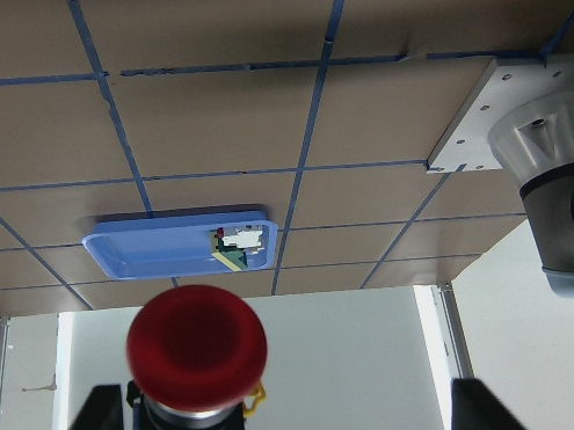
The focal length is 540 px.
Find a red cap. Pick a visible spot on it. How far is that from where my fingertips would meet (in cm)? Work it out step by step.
Where the fingertips would meet: at (283, 393), depth ≈ 16.0 cm
Red cap: at (196, 339), depth ≈ 15.8 cm
Ahead = object depth - fingertip depth = 15.8 - 16.0 = -0.2 cm
Right of the fingertips ≈ -2.6 cm
Down from the fingertips ≈ -1.7 cm
Distance = √(ahead² + right² + down²) = √((-0.2)² + (-2.6)² + (-1.7)²) = 3.1 cm
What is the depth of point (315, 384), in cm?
248.1
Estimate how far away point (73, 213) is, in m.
0.869
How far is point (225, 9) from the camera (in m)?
0.500
